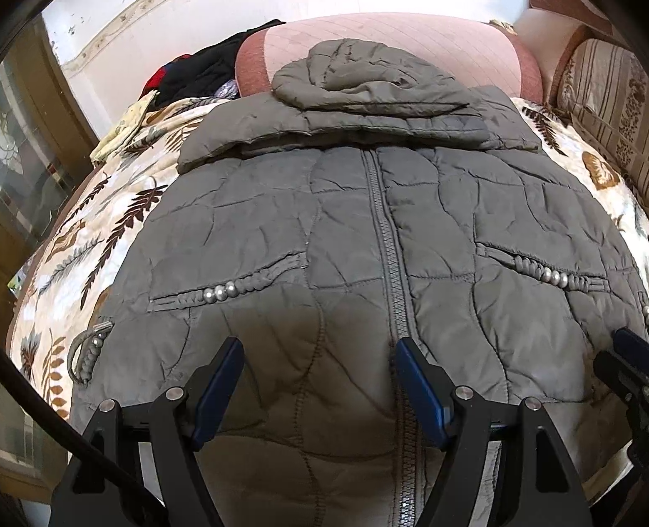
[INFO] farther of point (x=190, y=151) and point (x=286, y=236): point (x=190, y=151)
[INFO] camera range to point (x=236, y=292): 17.1 centimeters
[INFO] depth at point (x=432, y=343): 12.2 centimeters
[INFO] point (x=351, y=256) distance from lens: 16.7 centimeters
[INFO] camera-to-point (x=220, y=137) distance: 26.4 centimeters
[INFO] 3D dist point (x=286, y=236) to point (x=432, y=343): 12.5 centimeters
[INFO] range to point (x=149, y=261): 20.0 centimeters
